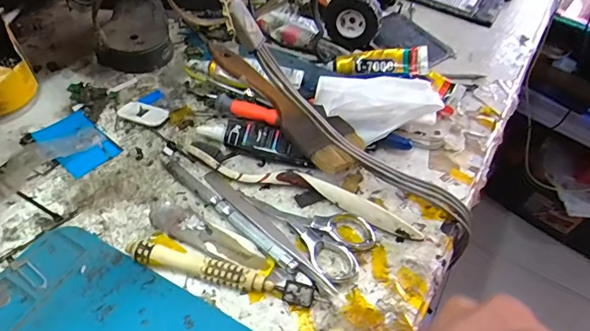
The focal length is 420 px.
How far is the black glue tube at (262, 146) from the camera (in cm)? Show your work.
Edge pixels: (196, 128), (314, 166)
Physical size across the line of sight ≈ 9.7 cm
Size in the image = √((314 − 196)² + (166 − 128)²) = 124 px
Distance from the camera = focal length × physical size / size in the image = 420 × 9.7 / 124 = 32.9 cm
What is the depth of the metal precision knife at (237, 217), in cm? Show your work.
Edge pixels: (163, 157), (298, 273)
Physical size across the line of sight ≈ 12.1 cm
Size in the image = √((298 − 163)² + (273 − 157)²) = 178 px
Distance from the camera = focal length × physical size / size in the image = 420 × 12.1 / 178 = 28.6 cm
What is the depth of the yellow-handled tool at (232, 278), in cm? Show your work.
Edge pixels: (127, 247), (314, 298)
Physical size across the line of sight ≈ 11.8 cm
Size in the image = √((314 − 127)² + (298 − 247)²) = 194 px
Distance from the camera = focal length × physical size / size in the image = 420 × 11.8 / 194 = 25.5 cm
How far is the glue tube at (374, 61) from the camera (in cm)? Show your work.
Edge pixels: (332, 61), (428, 61)
Physical size across the line of sight ≈ 8.7 cm
Size in the image = 428 − 332 = 96 px
Distance from the camera = focal length × physical size / size in the image = 420 × 8.7 / 96 = 38.1 cm
